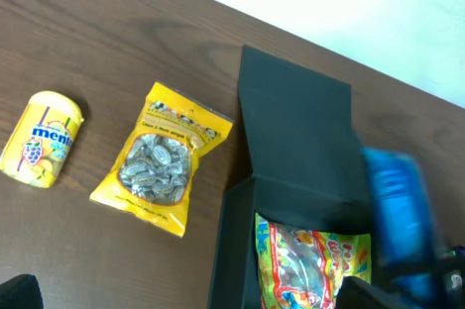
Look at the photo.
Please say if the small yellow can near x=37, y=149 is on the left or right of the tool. Left
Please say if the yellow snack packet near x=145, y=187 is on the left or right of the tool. Left
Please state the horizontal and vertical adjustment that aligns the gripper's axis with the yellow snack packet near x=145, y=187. Left by 0.046m / down by 0.096m
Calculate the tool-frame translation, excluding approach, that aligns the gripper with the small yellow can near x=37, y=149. Left by 0.144m / down by 0.038m
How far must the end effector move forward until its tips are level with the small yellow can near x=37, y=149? 0.220m
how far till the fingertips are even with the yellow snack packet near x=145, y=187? 0.250m
